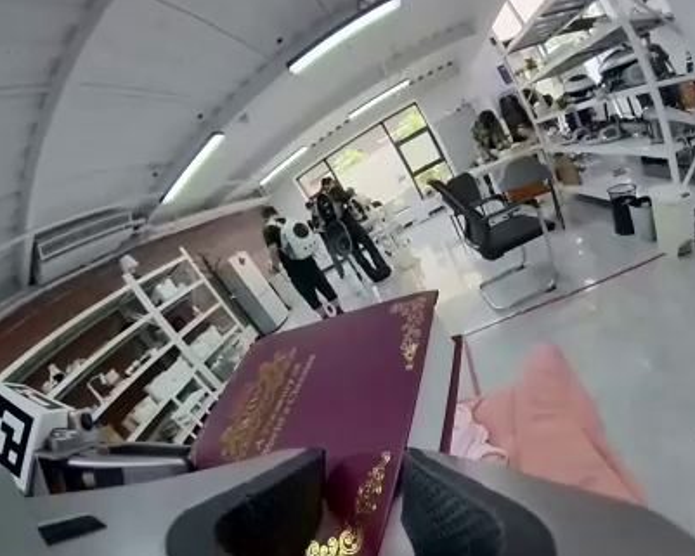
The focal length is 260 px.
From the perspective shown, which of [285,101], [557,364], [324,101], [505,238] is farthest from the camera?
[324,101]

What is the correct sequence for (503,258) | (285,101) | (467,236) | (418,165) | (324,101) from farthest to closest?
(418,165)
(324,101)
(285,101)
(503,258)
(467,236)

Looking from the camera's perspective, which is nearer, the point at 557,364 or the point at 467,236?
the point at 557,364

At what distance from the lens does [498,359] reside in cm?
126.7

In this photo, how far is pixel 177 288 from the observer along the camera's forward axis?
3.38 meters

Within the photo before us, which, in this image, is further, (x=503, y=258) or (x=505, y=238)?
(x=503, y=258)

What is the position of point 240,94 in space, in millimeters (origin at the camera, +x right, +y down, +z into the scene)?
(-1242, -2150, 2665)

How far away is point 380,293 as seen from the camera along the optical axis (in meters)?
3.37

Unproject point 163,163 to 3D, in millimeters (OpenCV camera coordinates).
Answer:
(-2373, -1544, 2953)

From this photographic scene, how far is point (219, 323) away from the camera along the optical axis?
3.69 meters

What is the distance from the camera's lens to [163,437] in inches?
97.21

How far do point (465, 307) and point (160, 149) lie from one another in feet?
12.11

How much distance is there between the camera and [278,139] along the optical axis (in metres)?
4.57

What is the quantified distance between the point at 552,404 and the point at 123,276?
12.760 ft

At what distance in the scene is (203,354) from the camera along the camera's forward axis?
3096 mm

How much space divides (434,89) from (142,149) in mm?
5371

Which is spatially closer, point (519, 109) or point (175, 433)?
point (175, 433)

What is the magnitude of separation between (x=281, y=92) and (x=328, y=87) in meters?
0.91

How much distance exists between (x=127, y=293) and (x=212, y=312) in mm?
1313

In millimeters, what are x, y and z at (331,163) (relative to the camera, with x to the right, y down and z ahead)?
(-358, -2551, 5661)

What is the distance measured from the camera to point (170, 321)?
3298mm

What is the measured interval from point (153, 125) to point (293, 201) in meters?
4.01

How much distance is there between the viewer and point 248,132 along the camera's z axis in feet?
12.14
